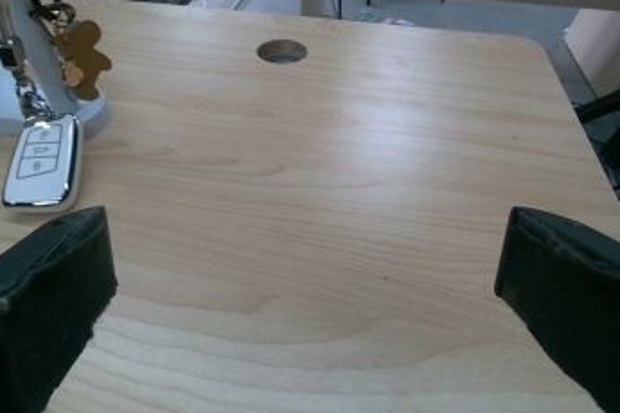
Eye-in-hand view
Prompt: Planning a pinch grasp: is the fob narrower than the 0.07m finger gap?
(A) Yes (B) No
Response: (A)

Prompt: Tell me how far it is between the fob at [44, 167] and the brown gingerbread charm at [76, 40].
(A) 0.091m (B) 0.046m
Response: (A)

